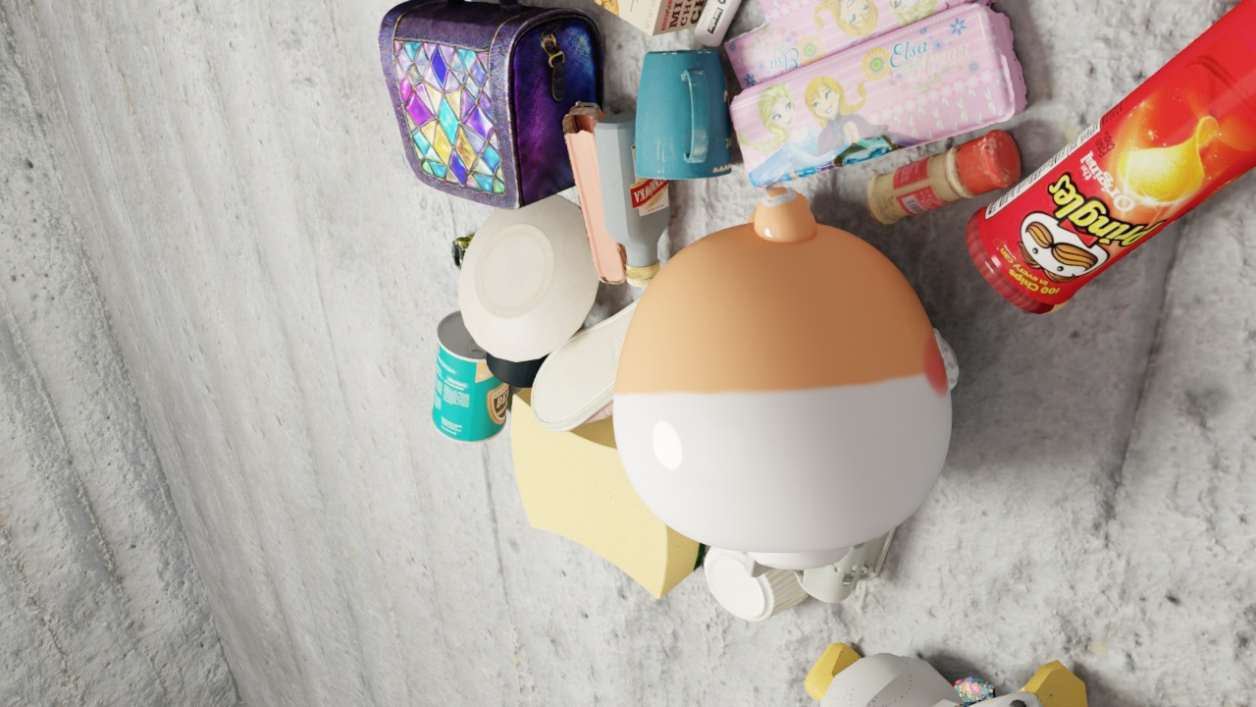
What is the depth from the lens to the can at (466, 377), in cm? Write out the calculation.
Opposite edges: (459, 311), (451, 439)
Physical size across the line of sight ~ 16.4 cm
Size in the image = sqrt((459 - 451)**2 + (439 - 311)**2) = 128 px
Focal length ~ 900 px
Depth = focal length * physical size / size in the image = 900 * 16.4 / 128 = 115.3 cm
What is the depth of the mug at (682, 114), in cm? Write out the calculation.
Opposite edges: (682, 50), (682, 180)
Physical size across the line of sight ~ 11.0 cm
Size in the image = 180 - 50 = 130 px
Depth = focal length * physical size / size in the image = 900 * 11.0 / 130 = 76.2 cm
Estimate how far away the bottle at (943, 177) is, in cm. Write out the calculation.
Opposite edges: (866, 201), (1020, 154)
Physical size across the line of sight ~ 11.8 cm
Size in the image = sqrt((1020 - 866)**2 + (201 - 154)**2) = 161 px
Depth = focal length * physical size / size in the image = 900 * 11.8 / 161 = 66.0 cm
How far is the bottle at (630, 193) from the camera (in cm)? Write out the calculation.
Opposite edges: (624, 114), (645, 286)
Physical size across the line of sight ~ 16.5 cm
Size in the image = sqrt((645 - 624)**2 + (286 - 114)**2) = 173 px
Depth = focal length * physical size / size in the image = 900 * 16.5 / 173 = 85.8 cm
